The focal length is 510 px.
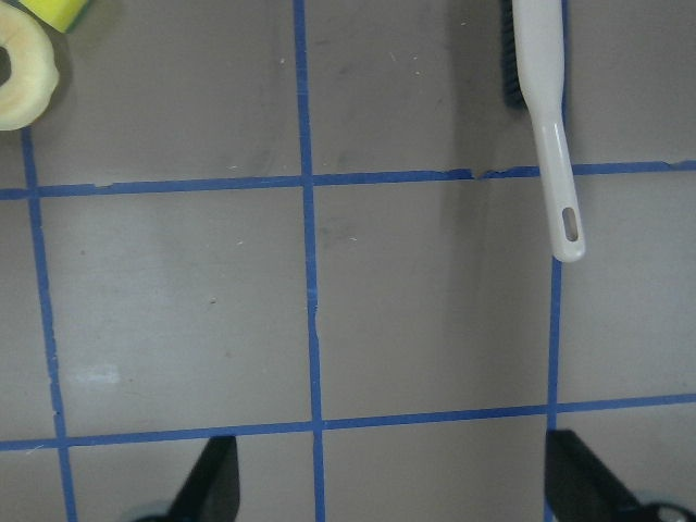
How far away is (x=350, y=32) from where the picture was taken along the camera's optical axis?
447 mm

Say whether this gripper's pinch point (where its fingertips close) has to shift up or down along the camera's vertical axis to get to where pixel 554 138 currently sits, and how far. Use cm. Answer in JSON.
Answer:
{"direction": "up", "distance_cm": 15.8}

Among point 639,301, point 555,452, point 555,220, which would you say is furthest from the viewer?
point 639,301

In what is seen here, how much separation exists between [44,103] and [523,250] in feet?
1.465

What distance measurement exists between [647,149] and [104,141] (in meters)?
0.502

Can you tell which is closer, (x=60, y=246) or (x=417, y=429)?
(x=60, y=246)

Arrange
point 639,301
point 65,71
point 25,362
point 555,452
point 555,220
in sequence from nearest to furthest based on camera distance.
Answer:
1. point 555,452
2. point 555,220
3. point 65,71
4. point 25,362
5. point 639,301

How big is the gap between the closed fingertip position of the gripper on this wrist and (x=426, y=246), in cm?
33.4

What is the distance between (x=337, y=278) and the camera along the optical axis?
1.572 feet

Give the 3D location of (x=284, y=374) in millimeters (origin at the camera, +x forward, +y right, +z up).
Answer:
(490, -63, -109)

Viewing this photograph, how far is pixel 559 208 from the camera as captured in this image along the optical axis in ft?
1.307

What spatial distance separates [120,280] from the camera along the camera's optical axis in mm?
466

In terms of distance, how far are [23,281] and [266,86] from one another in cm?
28.4

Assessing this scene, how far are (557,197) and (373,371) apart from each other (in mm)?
233

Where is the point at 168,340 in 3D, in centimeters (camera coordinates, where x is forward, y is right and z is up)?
(47.7, -17.2, -7.4)

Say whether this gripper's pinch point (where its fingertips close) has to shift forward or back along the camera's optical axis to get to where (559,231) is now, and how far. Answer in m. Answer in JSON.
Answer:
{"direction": "forward", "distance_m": 0.237}

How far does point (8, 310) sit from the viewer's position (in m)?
0.463

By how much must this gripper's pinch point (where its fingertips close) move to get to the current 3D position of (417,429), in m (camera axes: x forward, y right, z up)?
(0.348, 0.056, -0.110)

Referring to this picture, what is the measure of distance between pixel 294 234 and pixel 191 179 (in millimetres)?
104

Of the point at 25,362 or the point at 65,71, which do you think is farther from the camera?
the point at 25,362

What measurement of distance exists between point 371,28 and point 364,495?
17.76 inches

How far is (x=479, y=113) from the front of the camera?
465 millimetres

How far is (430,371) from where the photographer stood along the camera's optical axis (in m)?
0.500

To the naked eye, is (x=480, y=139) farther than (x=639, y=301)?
No

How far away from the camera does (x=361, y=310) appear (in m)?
0.486

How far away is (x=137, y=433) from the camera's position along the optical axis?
0.490m

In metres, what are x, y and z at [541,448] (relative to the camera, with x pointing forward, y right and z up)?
(0.522, 0.198, -0.192)
